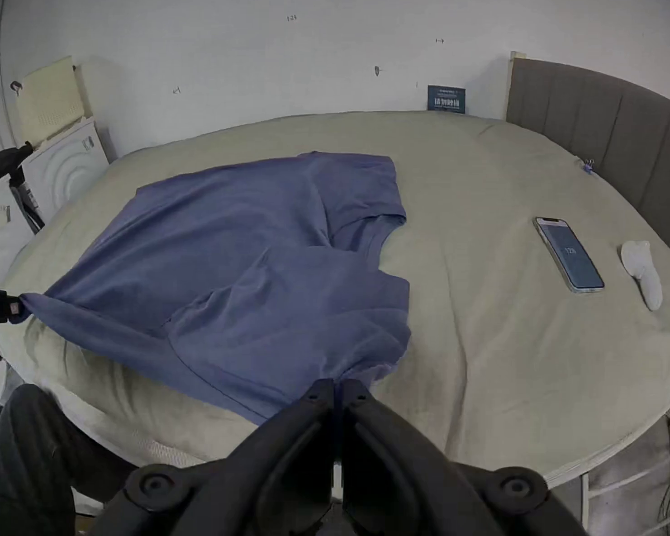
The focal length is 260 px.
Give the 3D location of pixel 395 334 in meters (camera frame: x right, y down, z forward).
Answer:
(0.050, 0.055, 0.204)

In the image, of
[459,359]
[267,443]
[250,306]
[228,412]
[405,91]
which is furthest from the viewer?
[405,91]

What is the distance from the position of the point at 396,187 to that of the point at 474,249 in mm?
161

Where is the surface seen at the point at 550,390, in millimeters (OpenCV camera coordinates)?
(192, 109, 158)

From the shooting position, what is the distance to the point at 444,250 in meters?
0.29

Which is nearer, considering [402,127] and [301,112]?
[402,127]

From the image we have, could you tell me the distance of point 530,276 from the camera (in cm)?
24.9

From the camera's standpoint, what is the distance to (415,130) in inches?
26.10

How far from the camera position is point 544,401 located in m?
0.15

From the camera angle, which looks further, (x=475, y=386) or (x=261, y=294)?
(x=261, y=294)

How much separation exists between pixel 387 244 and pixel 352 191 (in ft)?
0.37

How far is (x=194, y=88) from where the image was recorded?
936mm

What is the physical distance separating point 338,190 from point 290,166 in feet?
0.35

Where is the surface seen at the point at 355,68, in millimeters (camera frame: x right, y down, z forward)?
(80, -843, 877)

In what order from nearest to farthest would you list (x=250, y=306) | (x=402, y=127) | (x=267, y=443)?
1. (x=267, y=443)
2. (x=250, y=306)
3. (x=402, y=127)

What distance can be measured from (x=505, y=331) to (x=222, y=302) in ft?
0.90

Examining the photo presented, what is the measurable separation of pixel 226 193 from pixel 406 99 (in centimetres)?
97.1

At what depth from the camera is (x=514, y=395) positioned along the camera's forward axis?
16.5 centimetres

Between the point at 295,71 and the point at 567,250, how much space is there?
1.15 metres

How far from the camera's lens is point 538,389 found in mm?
163

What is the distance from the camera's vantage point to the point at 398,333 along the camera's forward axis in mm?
207

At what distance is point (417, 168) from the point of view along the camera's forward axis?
45.5cm

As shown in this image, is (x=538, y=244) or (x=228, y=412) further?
(x=538, y=244)
